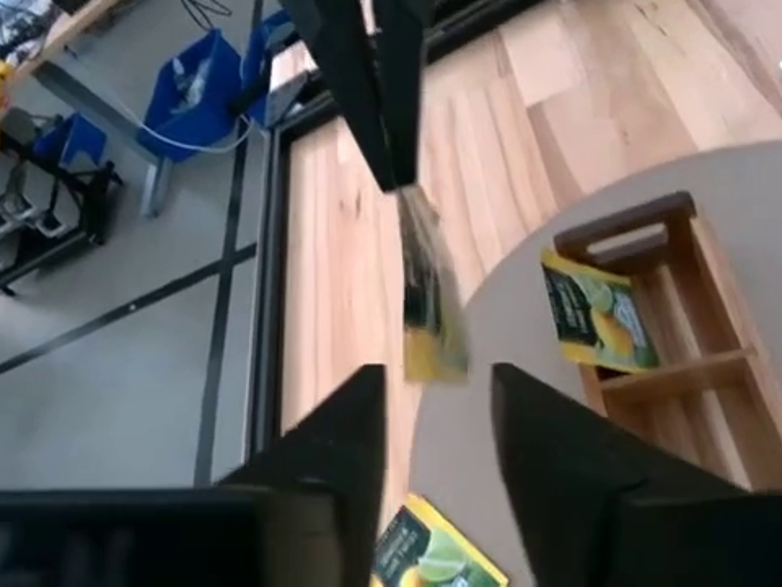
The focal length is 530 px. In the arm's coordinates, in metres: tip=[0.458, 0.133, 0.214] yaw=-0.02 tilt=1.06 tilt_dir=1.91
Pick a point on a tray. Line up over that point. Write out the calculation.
Tray: at (683, 310)
Where the gripper would land: (651, 546)
Error right in the image: about 0.049 m
Error up in the image: about 0.114 m
Image right, in the arm's axes = (cos(yaw), sin(yaw)) = (cos(-0.02), sin(-0.02)) = (1.000, -0.020)
Image up, in the arm's axes = (-sin(yaw), cos(yaw)) = (0.020, 1.000)
Move = error right * image right + error up * image up = 0.049 * (1.000, -0.020) + 0.114 * (0.020, 1.000) = (0.051, 0.113) m
Target = tip + move = (0.458, 0.133) + (0.051, 0.113) = (0.509, 0.246) m
Distance to move = sqrt(0.051^2 + 0.113^2) = 0.124 m
Lined up to begin with (within 0.02 m)? 0.124 >= 0.02, so no
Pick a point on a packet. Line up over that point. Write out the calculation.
Packet: at (426, 310)
Where the gripper would land: (651, 546)
Error right in the image: about -0.001 m
Error up in the image: about 0.018 m
Image right, in the arm's axes = (cos(yaw), sin(yaw)) = (cos(-0.02), sin(-0.02)) = (1.000, -0.020)
Image up, in the arm's axes = (-sin(yaw), cos(yaw)) = (0.020, 1.000)
Move = error right * image right + error up * image up = -0.001 * (1.000, -0.020) + 0.018 * (0.020, 1.000) = (-0.001, 0.018) m
Target = tip + move = (0.458, 0.133) + (-0.001, 0.018) = (0.457, 0.151) m
Distance to move = sqrt((-0.001)^2 + 0.018^2) = 0.018 m
Lined up to begin with (within 0.02 m)? 0.018 < 0.02, so yes
